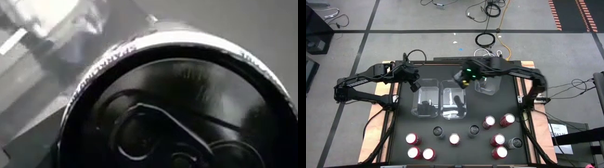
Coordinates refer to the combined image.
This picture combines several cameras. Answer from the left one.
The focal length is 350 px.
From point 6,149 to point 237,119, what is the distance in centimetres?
5.0

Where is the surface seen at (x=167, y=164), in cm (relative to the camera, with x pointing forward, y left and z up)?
(7.9, -0.4, -1.7)

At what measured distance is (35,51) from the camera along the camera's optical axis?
420 millimetres

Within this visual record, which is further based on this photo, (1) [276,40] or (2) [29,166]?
(1) [276,40]

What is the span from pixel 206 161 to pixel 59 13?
1.264 feet

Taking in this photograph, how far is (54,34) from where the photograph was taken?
1.387 ft

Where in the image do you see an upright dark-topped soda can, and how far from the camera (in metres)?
(182, 142), 0.078 metres

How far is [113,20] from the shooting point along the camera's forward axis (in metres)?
0.42

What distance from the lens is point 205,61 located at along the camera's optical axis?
7.9cm

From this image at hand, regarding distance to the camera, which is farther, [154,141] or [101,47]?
[101,47]

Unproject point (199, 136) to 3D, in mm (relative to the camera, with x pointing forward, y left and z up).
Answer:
(79, -11, -11)

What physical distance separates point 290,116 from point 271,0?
36.7cm

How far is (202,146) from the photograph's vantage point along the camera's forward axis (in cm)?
7.9

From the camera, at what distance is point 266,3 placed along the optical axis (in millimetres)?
413

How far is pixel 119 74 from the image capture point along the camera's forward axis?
0.260ft

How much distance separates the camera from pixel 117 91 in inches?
3.15
